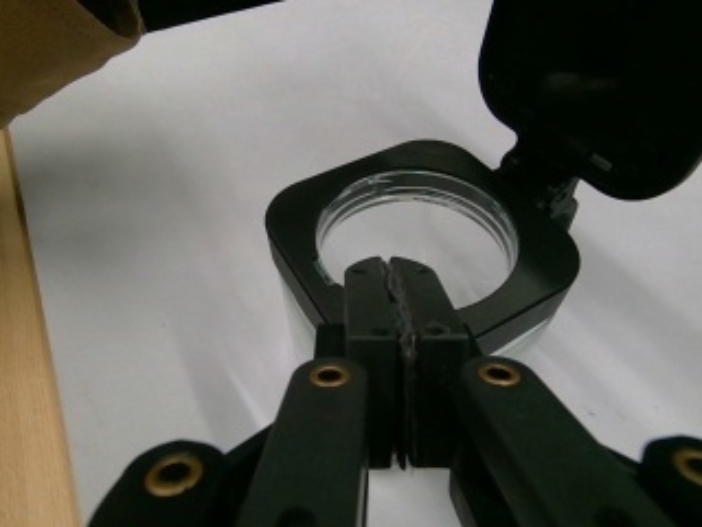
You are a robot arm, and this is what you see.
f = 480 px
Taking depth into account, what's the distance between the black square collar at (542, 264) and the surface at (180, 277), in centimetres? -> It comes to 16.9 cm.
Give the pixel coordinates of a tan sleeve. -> (1, 53)
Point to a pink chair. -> I'd need a view that shows the pink chair, and this one doesn't.
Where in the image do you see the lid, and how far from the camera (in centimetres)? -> (630, 91), 12.2 cm
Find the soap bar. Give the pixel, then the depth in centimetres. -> I can't spot any soap bar.
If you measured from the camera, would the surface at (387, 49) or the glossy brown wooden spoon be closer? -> This image doesn't seem to have a glossy brown wooden spoon in it.
